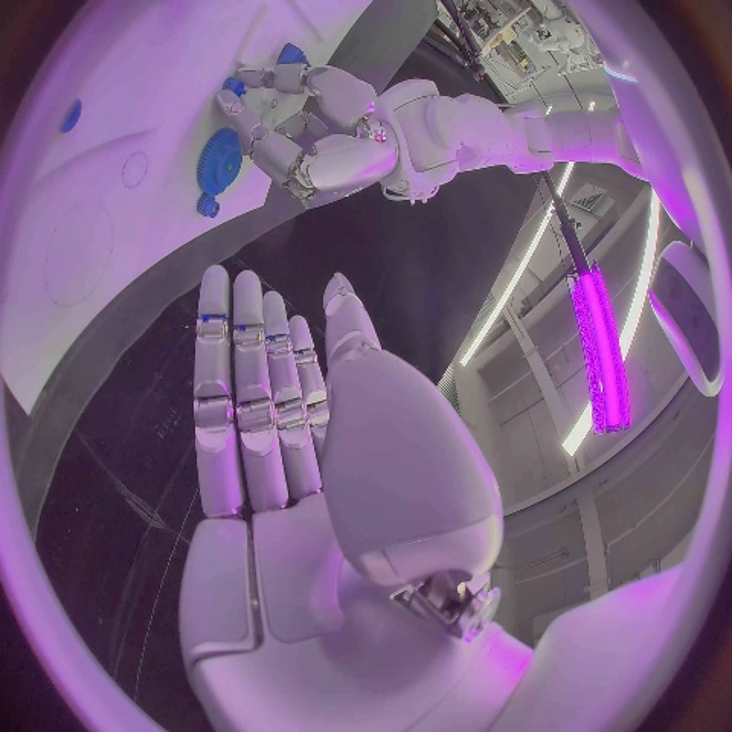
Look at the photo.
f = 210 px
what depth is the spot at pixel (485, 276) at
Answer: about 964 millimeters
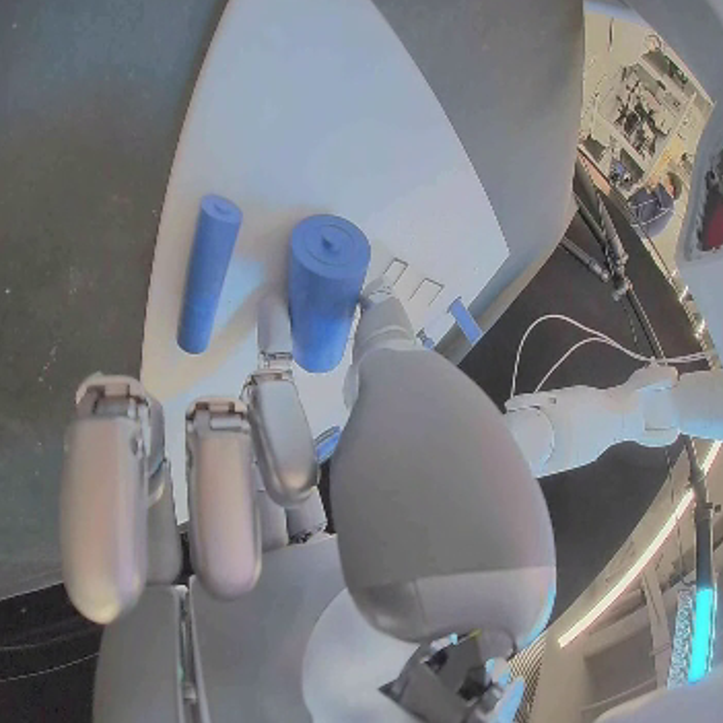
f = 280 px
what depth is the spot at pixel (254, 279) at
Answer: about 116 millimeters
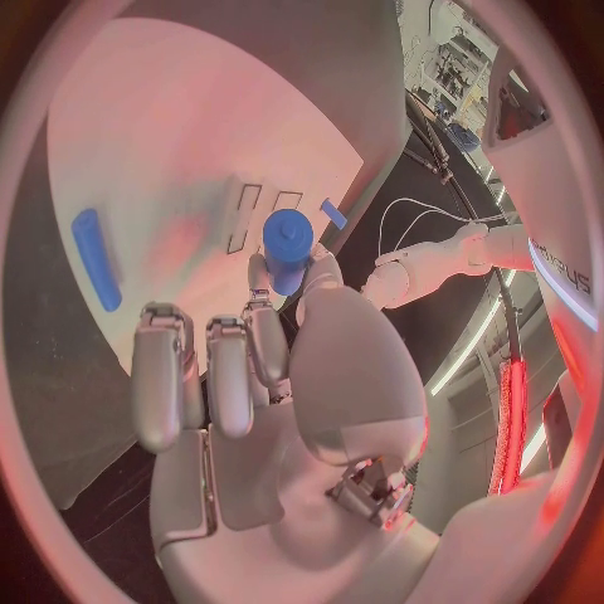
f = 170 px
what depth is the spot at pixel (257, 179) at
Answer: about 127 millimeters
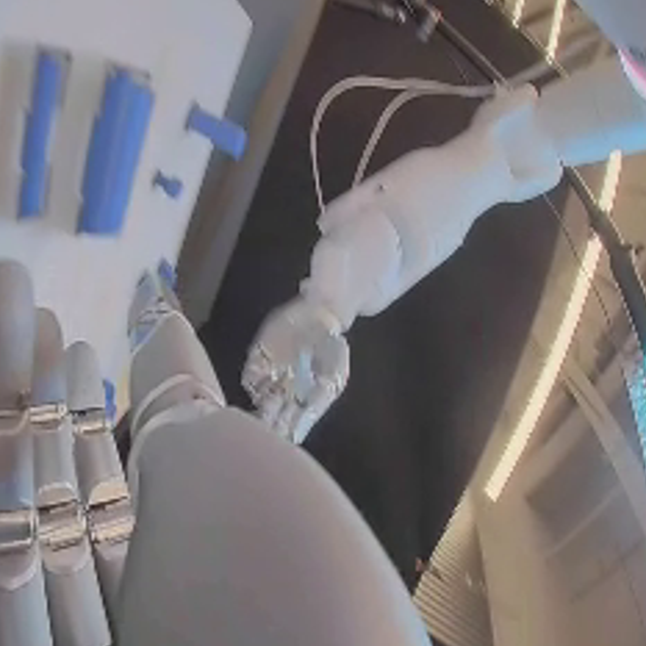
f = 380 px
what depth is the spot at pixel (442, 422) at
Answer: about 1190 millimeters
